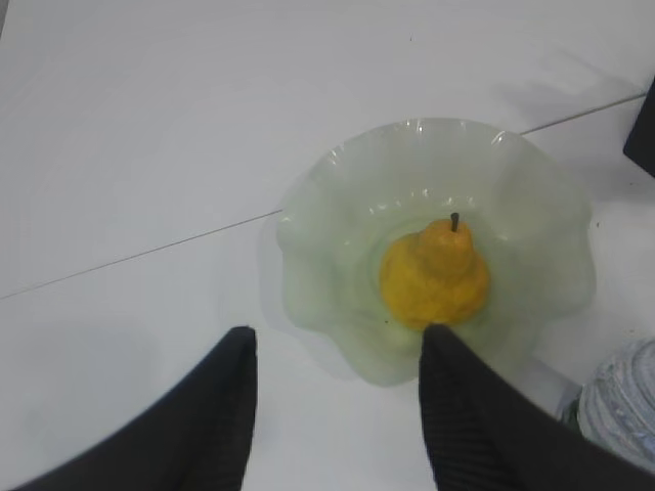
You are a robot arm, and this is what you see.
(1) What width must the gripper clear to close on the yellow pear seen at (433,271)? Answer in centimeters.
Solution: 7.0
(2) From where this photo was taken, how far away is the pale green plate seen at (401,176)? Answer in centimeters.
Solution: 42.9
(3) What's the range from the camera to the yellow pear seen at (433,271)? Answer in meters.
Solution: 0.321
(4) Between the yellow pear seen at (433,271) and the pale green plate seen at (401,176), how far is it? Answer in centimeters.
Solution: 13.0
